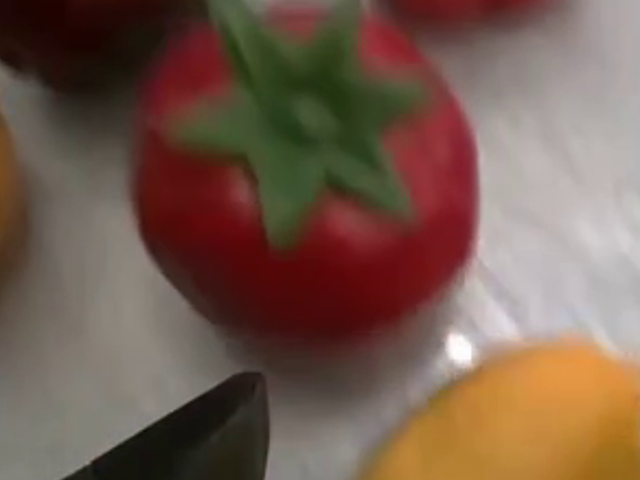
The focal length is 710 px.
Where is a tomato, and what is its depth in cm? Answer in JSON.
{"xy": [303, 172], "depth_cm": 11.2}
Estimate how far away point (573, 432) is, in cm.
10.8
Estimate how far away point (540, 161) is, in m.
0.181
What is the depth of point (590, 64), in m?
0.191
